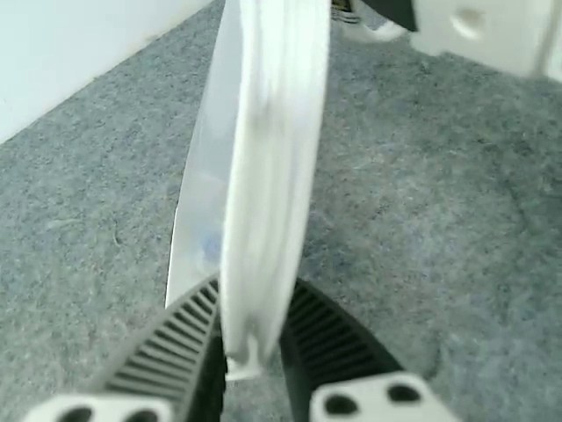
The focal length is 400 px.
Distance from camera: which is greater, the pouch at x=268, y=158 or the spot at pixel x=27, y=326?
spot at pixel x=27, y=326
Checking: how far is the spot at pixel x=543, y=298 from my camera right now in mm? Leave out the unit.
214
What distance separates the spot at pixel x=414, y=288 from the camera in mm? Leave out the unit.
227
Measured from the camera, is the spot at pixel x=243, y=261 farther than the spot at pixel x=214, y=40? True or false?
False
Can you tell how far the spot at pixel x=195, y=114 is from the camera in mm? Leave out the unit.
291
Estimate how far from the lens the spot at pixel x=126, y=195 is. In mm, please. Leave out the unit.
279
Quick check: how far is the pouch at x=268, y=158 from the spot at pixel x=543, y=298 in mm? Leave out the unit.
201
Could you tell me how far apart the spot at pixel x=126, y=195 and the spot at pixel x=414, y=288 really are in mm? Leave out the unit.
199
